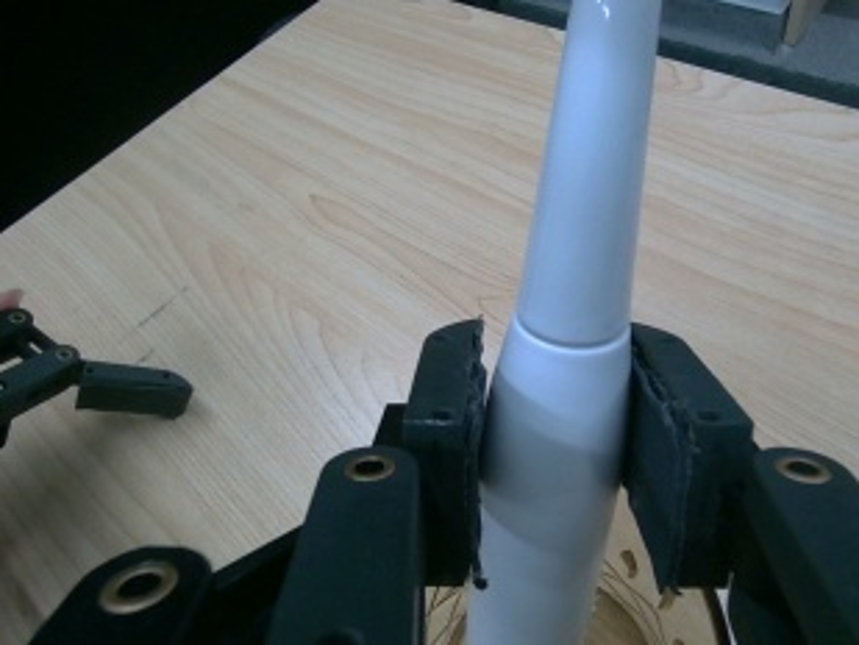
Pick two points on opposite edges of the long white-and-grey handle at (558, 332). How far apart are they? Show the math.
True span ≈ 1.8 cm
Endpoints: (508, 328), (630, 340)
Span in pixels = √((630 − 508)² + (340 − 328)²) = 123 px
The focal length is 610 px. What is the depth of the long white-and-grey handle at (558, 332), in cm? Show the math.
Depth = focal length × true span / span in pixels = 610 × 1.8 / 123 = 8.9 cm
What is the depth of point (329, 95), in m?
0.373
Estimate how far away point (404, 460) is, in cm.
7.2
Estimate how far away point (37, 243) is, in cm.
34.4
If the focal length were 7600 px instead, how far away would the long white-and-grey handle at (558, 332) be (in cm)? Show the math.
Depth = focal length × true span / span in pixels = 7600 × 1.8 / 123 = 111.2 cm
